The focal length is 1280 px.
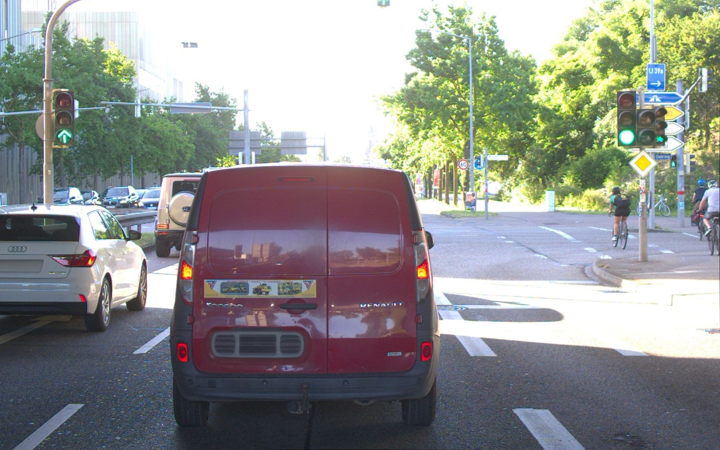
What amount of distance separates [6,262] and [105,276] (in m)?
1.04

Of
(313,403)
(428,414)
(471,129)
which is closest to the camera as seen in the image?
(313,403)

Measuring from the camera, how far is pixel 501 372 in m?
11.4

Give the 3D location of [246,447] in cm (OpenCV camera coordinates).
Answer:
(-69, 140, 798)

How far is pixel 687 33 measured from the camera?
69985 mm

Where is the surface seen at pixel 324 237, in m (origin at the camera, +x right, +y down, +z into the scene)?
(-0.20, 0.11, 7.86)

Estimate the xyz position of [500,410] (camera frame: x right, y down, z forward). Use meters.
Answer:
(1.04, 1.38, 9.39)

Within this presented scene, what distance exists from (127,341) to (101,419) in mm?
4654

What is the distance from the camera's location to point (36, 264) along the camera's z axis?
13.6m

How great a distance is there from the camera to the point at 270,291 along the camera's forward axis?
784 centimetres

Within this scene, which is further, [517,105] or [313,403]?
[517,105]

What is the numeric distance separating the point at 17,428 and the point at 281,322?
2109 millimetres

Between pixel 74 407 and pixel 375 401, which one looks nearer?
pixel 375 401

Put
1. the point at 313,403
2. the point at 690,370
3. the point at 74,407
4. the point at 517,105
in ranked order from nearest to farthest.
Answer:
the point at 313,403 → the point at 74,407 → the point at 690,370 → the point at 517,105

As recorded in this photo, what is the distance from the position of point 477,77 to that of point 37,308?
58.5m

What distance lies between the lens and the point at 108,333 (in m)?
14.0

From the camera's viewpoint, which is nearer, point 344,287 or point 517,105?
point 344,287

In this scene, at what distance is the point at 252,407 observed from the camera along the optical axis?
25.6 ft

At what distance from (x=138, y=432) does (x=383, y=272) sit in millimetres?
2026

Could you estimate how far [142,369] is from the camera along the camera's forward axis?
37.6 feet

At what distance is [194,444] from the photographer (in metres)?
8.05

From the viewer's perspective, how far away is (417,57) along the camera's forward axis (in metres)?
75.8

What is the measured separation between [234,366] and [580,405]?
304cm
